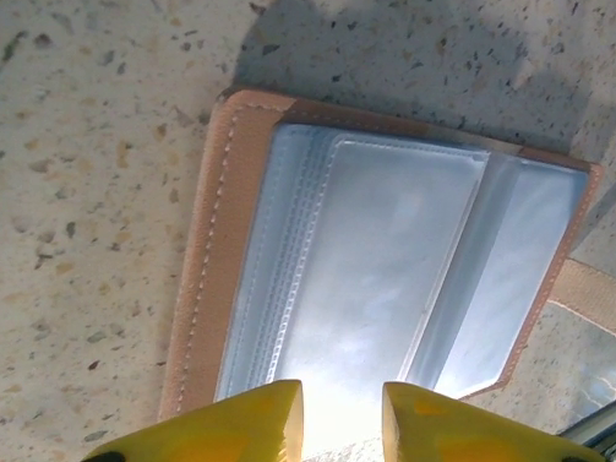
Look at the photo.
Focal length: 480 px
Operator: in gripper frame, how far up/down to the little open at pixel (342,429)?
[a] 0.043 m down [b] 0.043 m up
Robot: a
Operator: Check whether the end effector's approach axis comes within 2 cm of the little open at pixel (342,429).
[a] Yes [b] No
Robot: b
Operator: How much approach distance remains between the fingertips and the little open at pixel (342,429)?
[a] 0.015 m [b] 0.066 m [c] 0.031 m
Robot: c
